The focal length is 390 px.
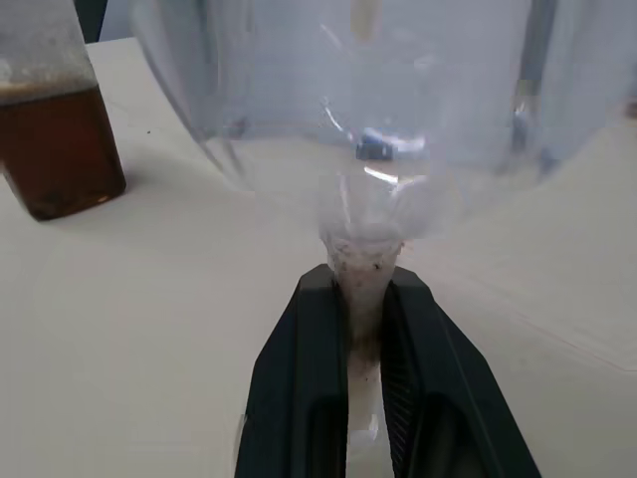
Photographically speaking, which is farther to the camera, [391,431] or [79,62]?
[79,62]

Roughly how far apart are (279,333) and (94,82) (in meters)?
0.19

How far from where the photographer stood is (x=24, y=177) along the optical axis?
0.19m

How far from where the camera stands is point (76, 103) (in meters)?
0.19

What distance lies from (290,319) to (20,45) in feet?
0.60

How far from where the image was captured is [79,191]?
0.21 meters

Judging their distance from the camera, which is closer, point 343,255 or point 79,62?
point 343,255

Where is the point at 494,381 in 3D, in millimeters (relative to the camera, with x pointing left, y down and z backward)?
(-29, 23, -63)

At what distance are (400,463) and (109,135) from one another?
0.695 feet

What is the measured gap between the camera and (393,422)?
0.07 meters

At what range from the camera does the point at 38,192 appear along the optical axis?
19.5cm

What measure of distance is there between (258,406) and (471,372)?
0.113 ft

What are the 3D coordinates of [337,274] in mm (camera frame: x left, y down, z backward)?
(-5, 7, -77)

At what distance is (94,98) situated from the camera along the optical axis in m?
0.20

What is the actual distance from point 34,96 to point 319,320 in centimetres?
18.5

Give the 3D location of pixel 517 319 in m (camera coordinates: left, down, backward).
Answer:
(-0.078, 0.030, -0.148)

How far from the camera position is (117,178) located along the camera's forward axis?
0.22 metres

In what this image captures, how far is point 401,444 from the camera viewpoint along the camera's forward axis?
68mm

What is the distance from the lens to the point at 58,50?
17.6 cm
